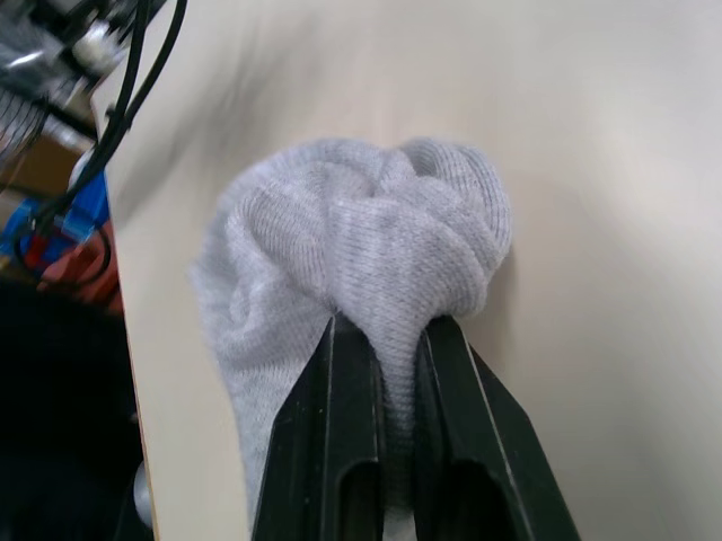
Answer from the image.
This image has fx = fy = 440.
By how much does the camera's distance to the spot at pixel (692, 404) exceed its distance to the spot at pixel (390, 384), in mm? 24 mm
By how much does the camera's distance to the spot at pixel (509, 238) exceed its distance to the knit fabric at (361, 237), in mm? 22 mm
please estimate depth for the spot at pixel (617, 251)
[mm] 110 mm
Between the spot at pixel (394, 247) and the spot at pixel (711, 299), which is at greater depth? the spot at pixel (711, 299)
